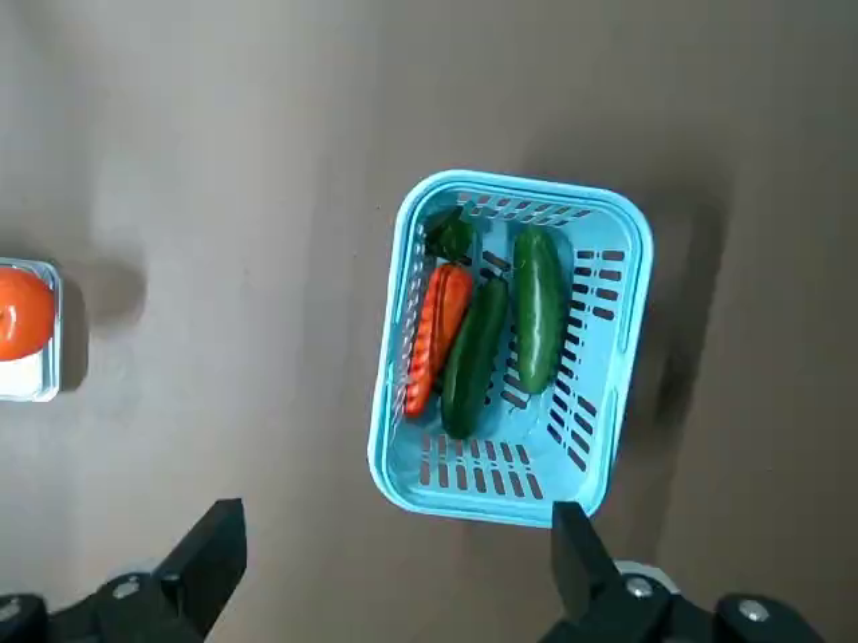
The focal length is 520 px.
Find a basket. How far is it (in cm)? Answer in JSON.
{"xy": [540, 449], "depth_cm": 53.2}
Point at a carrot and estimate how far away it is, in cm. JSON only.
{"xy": [448, 294], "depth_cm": 50.8}
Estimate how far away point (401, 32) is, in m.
0.51
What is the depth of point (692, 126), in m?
0.53
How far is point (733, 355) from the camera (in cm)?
56.7
